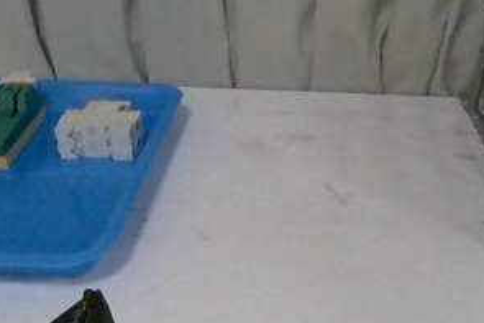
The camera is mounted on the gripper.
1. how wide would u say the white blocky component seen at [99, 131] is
About 8.6cm.
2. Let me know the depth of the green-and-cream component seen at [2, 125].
Roughly 66.5cm from the viewpoint.
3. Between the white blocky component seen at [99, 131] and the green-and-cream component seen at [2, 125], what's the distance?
Around 10.5cm, point to point.
